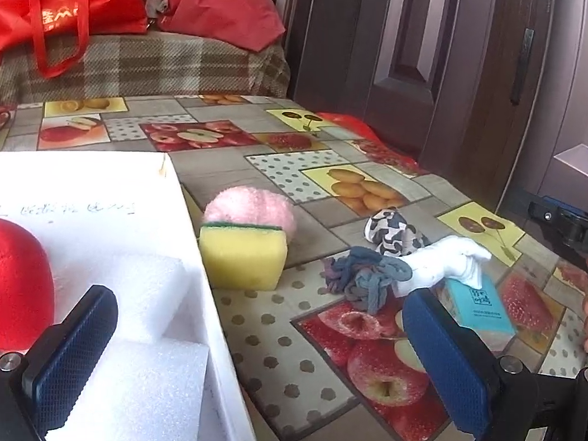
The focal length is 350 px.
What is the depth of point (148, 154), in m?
0.317
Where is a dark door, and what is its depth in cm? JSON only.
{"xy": [460, 0], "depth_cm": 61.7}
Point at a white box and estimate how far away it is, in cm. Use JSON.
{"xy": [194, 279], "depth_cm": 19.0}
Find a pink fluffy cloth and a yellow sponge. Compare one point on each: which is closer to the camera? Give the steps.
Pink fluffy cloth: pixel (251, 207), depth ≈ 24.4 cm
Yellow sponge: pixel (245, 257), depth ≈ 22.1 cm
Compare the depths: 22.1 < 24.4
Answer: yellow sponge
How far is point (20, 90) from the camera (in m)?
0.608
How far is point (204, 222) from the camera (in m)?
0.239
